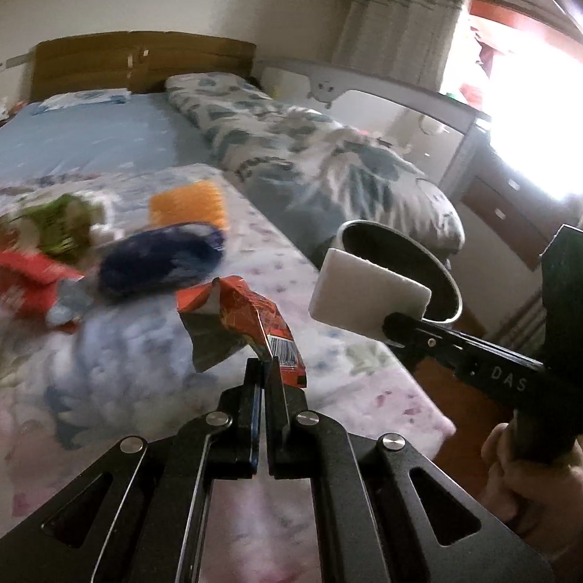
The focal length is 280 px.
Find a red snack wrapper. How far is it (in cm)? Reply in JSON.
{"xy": [228, 322], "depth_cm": 13.0}
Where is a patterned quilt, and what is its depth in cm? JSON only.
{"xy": [313, 172], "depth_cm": 46.8}
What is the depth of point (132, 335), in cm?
19.1
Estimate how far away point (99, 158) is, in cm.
60.4
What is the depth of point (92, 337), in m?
0.180
